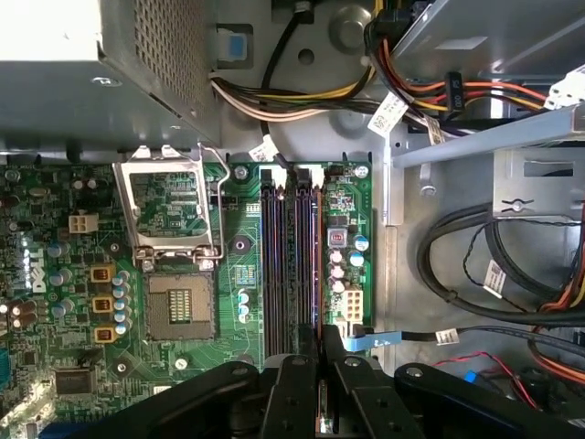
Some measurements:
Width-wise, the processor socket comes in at 3.9 centimeters.
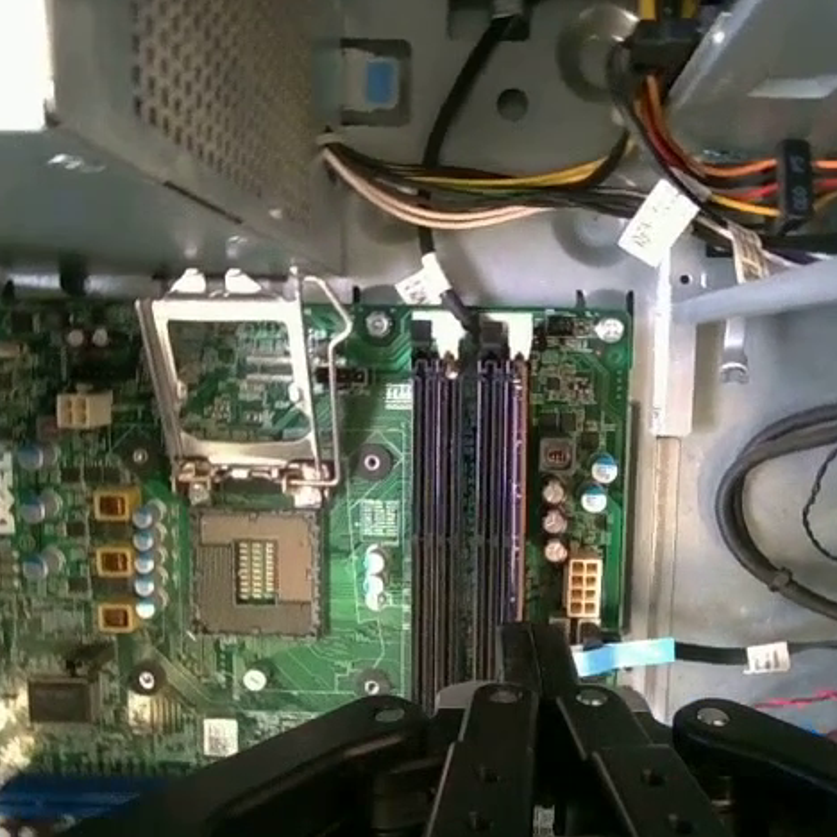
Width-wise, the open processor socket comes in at 4.0 centimeters.
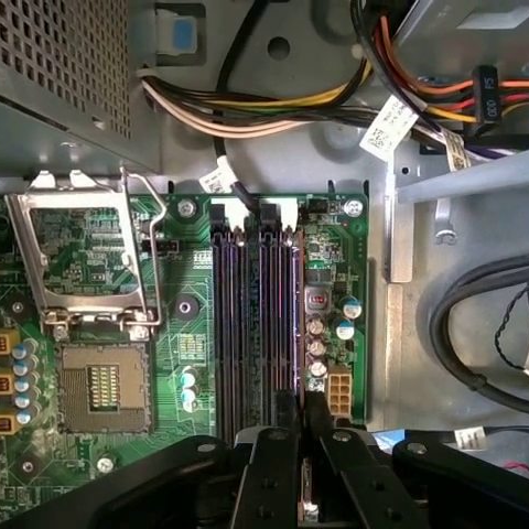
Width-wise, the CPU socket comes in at 4.0 centimeters.
